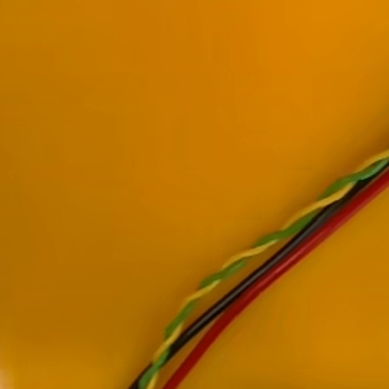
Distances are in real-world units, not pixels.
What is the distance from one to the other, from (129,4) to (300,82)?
28mm

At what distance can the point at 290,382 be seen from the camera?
11.2 cm

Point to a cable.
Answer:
(281,272)

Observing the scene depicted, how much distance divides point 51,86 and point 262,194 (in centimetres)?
3.7

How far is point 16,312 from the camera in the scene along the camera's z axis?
4.16 inches

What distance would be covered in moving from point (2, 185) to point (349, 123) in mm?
56

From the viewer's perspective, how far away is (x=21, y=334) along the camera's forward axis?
0.107m

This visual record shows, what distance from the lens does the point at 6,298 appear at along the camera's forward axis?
105mm

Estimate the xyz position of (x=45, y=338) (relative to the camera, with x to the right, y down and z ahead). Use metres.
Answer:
(-0.026, 0.025, 0.108)

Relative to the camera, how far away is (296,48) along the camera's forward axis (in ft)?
0.300

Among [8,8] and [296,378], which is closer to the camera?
[8,8]

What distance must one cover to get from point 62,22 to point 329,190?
0.049 meters

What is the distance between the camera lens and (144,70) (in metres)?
0.092

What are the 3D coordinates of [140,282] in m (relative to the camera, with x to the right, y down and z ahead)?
(-0.009, 0.015, 0.104)

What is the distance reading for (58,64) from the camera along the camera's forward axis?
91 mm

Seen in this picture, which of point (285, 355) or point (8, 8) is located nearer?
point (8, 8)

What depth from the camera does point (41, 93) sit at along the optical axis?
9.3 centimetres
